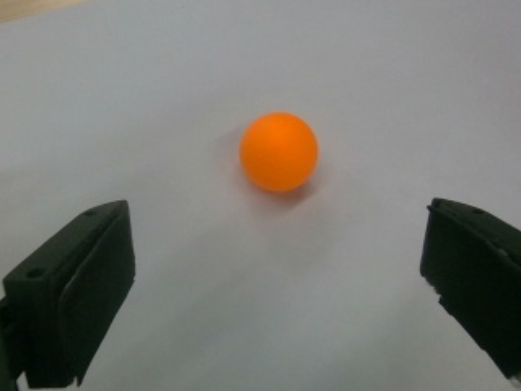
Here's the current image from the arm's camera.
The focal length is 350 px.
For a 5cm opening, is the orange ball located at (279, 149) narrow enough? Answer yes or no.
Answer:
yes
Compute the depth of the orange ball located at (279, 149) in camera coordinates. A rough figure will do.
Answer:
about 7in
